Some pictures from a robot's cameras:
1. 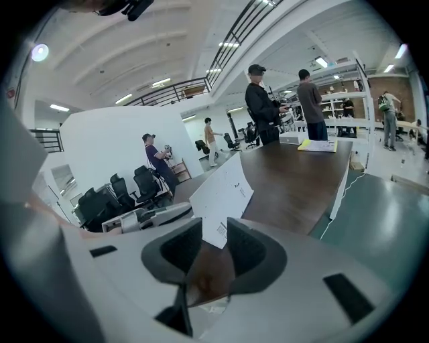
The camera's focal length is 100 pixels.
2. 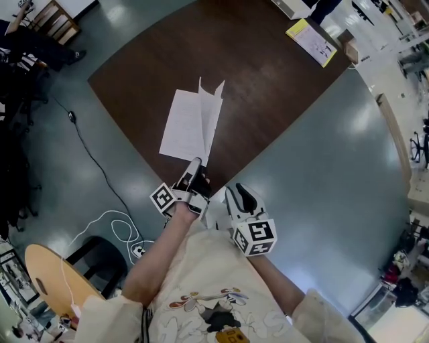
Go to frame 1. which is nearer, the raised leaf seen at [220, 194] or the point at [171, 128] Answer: the raised leaf seen at [220, 194]
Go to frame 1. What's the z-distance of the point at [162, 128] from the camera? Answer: about 2.38 metres
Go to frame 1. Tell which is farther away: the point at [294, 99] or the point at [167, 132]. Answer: the point at [167, 132]
